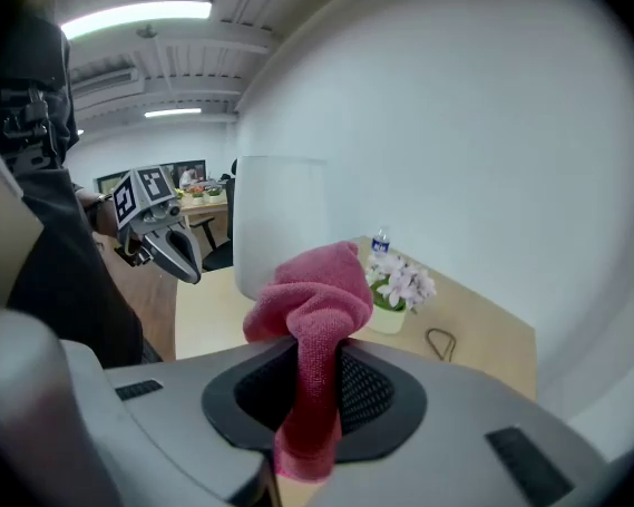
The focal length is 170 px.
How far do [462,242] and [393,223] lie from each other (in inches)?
14.52

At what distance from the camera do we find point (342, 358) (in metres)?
0.083

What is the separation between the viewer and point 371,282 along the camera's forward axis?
14.75 inches

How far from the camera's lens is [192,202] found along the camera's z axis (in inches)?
55.91

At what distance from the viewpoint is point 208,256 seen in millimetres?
1199

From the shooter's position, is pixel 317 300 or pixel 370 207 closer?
pixel 317 300

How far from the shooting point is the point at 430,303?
0.523 m

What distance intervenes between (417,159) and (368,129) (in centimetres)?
37.7

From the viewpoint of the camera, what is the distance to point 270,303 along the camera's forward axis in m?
0.102

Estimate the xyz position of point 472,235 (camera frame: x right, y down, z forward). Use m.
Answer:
(0.663, -0.076, 0.555)

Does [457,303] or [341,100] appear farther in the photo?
[341,100]

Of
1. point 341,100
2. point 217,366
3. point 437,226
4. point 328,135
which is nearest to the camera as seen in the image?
point 217,366

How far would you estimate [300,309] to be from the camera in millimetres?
98

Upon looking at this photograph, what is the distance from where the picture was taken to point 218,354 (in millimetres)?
67

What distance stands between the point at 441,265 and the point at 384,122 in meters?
0.822

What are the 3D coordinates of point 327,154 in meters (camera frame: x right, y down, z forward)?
(0.075, -0.766, 1.180)

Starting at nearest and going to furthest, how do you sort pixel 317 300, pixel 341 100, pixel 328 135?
pixel 317 300, pixel 341 100, pixel 328 135

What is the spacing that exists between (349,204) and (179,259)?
3.469 ft

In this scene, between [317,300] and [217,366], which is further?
[317,300]

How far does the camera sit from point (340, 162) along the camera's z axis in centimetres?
109.3

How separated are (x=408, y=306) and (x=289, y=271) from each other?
32.3 cm

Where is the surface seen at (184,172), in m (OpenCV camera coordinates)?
(-3.508, -2.142, 3.501)

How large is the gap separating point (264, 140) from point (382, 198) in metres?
2.034
